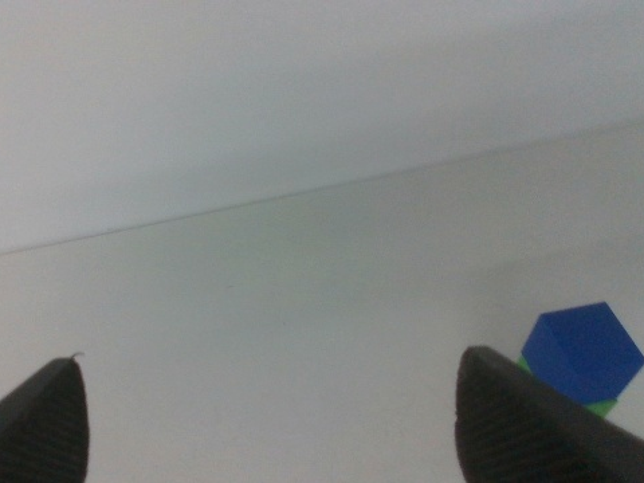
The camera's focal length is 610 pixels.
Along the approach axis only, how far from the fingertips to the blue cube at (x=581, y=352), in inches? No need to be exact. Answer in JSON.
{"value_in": 10}

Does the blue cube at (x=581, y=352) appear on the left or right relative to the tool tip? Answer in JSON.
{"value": "right"}

